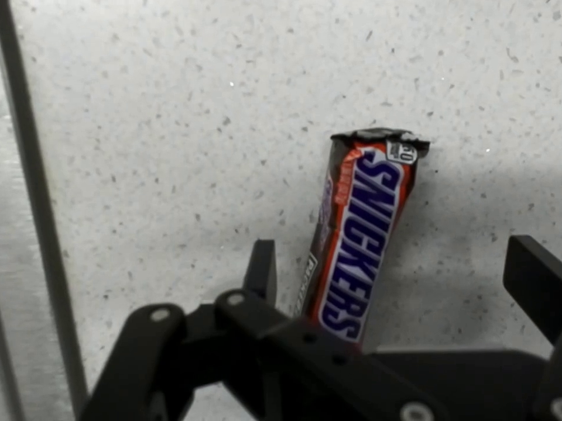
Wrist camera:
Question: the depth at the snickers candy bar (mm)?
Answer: Somewhere near 156 mm.

